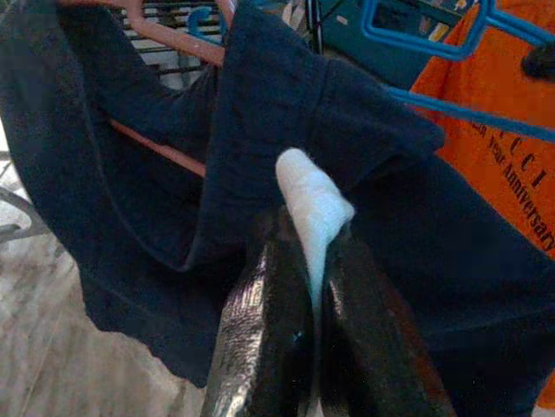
Tell me the distance from the camera to point x=45, y=387.
Answer:
That's 712 millimeters.
Tell me how far into the scene point x=238, y=307 sits, measured from the camera.
Answer:
Roughly 62 millimeters from the viewpoint.
Taking 400 millimeters as the threshold, is point x=146, y=119 beyond it from the camera? (yes/no)
Answer:
no
please estimate depth for point x=52, y=49
Answer:
Around 177 millimeters.
Who's farther from the camera here, point x=297, y=90 or point x=91, y=129?
Answer:
Point x=91, y=129 is further away.
